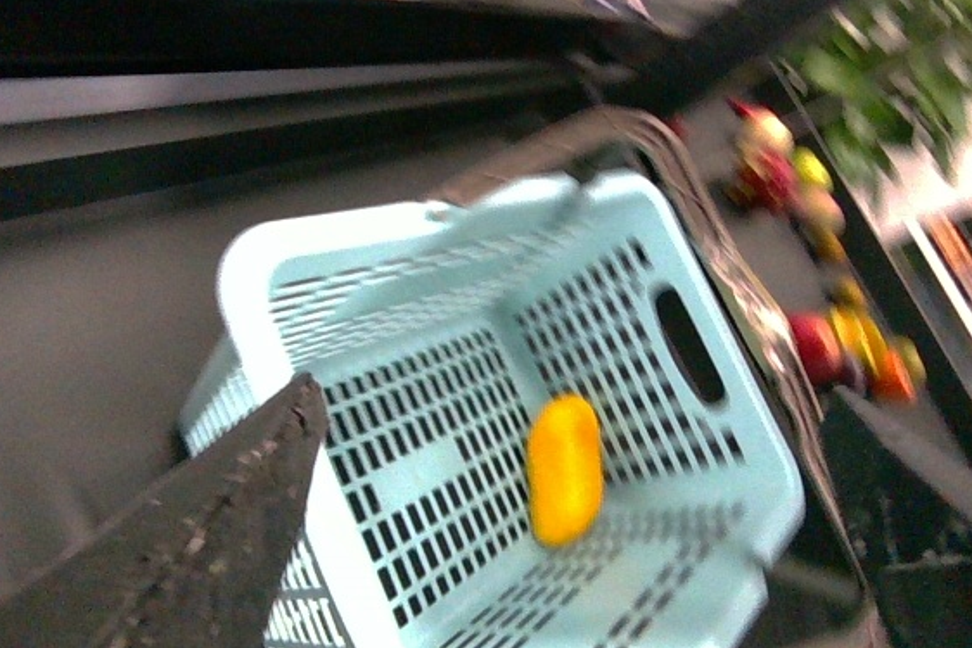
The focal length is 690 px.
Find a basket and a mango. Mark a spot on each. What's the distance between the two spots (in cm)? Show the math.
Basket: at (469, 351), depth ≈ 59.9 cm
Mango: at (566, 465), depth ≈ 55.6 cm
Offset across the image ≈ 12.0 cm
Depth offset = 59.9 - 55.6 = 4.3 cm
Total distance = √(offset across the image² + depth offset²) = √(12.0² + 4.3²) = 12.7 cm
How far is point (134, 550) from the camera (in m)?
0.064
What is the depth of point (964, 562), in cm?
7.5
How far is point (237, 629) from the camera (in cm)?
8.2
